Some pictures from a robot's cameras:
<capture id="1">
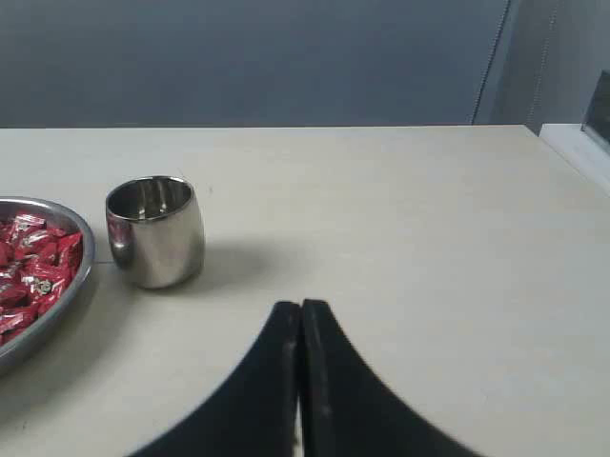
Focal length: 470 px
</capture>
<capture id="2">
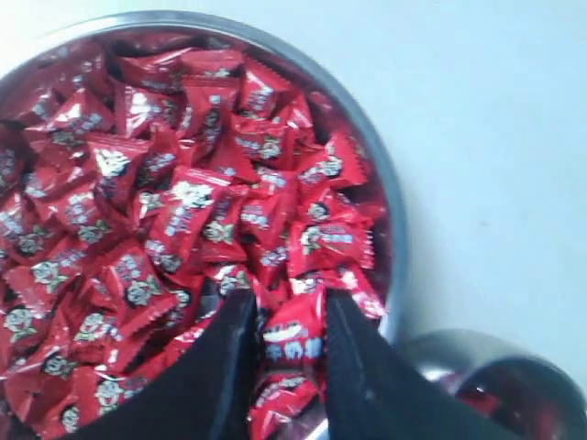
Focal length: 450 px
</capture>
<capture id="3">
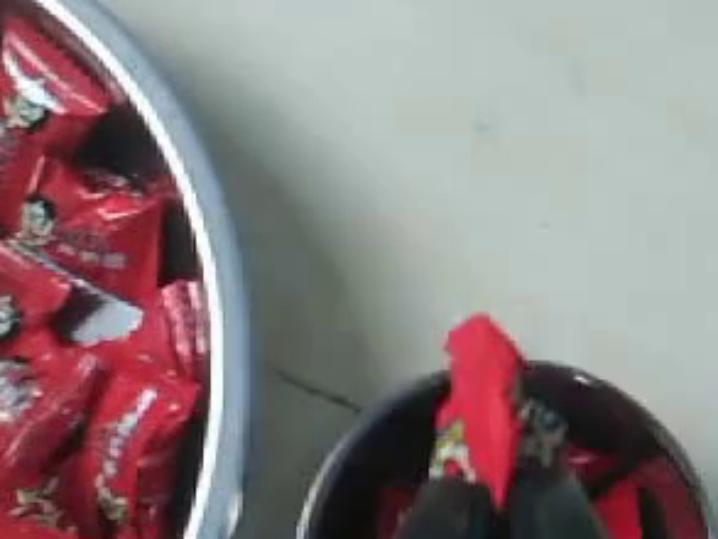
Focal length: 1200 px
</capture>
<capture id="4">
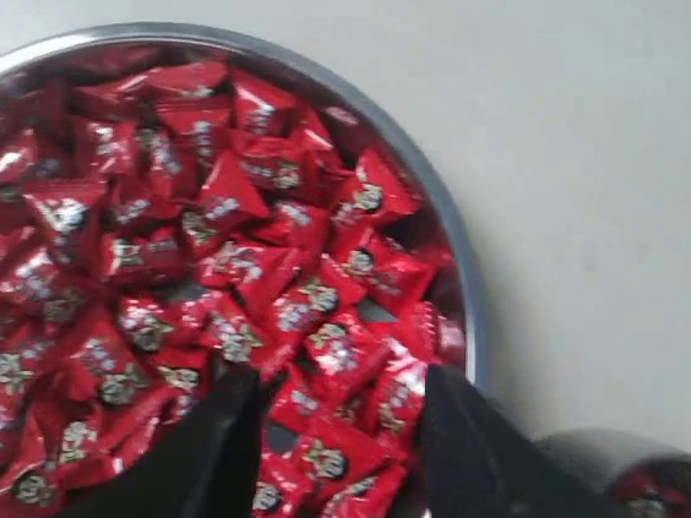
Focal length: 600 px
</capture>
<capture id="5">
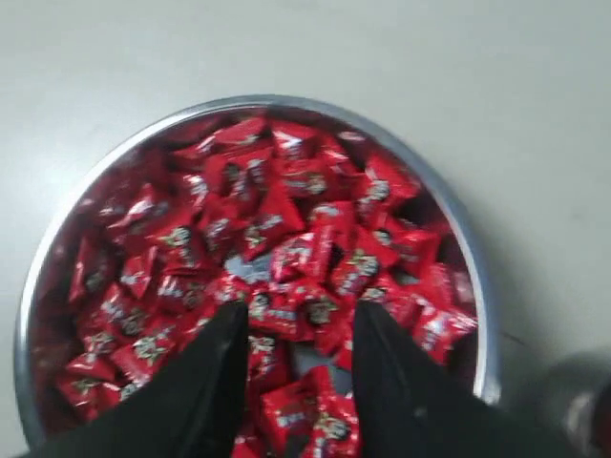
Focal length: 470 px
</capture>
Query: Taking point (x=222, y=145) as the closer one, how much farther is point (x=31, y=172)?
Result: Around 0.059 meters deeper.
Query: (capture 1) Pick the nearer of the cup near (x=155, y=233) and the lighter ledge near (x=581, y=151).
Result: The cup is nearer.
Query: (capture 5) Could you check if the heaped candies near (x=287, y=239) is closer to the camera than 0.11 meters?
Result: no
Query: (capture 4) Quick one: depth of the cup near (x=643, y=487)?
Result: It's roughly 0.193 meters from the lens.
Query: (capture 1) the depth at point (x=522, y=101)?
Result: The camera is 0.931 meters from point (x=522, y=101).
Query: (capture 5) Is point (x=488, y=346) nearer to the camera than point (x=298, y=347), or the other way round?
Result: Looks like point (x=488, y=346).
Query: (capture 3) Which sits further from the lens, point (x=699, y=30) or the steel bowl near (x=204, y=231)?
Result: The more distant is point (x=699, y=30).
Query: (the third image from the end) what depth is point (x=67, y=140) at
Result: Looks like 0.273 meters.
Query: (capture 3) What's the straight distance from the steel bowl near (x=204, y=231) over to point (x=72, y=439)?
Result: Approximately 0.049 meters.
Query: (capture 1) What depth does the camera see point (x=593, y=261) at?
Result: The depth is 0.433 meters.
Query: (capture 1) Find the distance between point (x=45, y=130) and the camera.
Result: I'd estimate 0.649 meters.
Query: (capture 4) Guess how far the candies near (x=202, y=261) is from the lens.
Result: 0.243 meters from the camera.
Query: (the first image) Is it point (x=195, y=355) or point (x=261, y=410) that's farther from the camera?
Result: I'd go with point (x=195, y=355).
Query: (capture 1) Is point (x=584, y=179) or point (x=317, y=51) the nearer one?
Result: Point (x=584, y=179) is nearer the lens.
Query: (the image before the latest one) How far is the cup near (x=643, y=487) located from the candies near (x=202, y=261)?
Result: About 0.175 meters, straight-line.
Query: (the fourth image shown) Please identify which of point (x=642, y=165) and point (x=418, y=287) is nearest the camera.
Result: It looks like point (x=418, y=287) is nearer.
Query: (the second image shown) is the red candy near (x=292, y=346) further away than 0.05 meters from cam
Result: yes
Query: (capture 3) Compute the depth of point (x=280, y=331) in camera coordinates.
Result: Roughly 0.278 meters from the viewpoint.
